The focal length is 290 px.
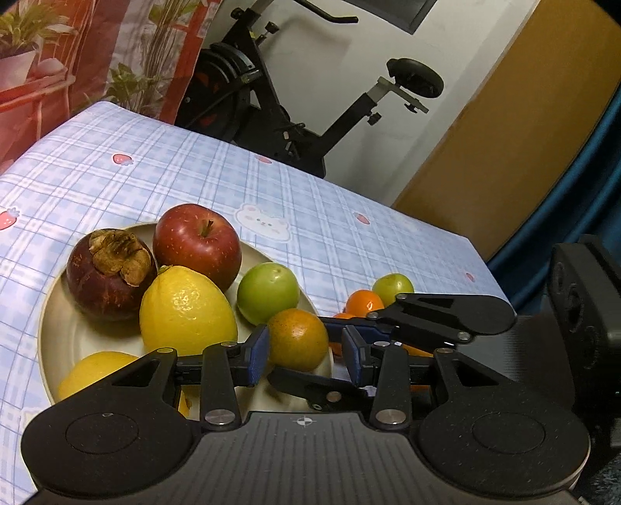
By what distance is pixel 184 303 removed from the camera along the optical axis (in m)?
0.134

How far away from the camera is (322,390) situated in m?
0.143

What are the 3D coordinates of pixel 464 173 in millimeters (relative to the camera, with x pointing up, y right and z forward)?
(226, 398, 627)

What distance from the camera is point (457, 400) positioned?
0.060 metres

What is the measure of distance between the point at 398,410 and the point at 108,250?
0.152 m

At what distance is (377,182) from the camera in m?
1.318

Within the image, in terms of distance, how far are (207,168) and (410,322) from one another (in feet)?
0.994

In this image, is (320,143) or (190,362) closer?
(190,362)

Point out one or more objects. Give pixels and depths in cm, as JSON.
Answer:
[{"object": "green fruit", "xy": [268, 293], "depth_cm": 19.4}, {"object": "cream plate", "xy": [58, 310], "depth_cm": 12.6}]

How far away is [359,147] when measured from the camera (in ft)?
4.100

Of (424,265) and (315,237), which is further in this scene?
(424,265)

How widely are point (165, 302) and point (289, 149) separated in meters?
0.979

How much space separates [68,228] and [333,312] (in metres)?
0.257

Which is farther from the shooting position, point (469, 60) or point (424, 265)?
point (469, 60)

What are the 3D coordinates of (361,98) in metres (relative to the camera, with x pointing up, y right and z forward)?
(0.565, 0.192, 0.873)

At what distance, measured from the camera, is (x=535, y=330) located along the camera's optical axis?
130 mm

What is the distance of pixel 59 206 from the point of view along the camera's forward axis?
19.0 cm

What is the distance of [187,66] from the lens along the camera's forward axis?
81.7 cm
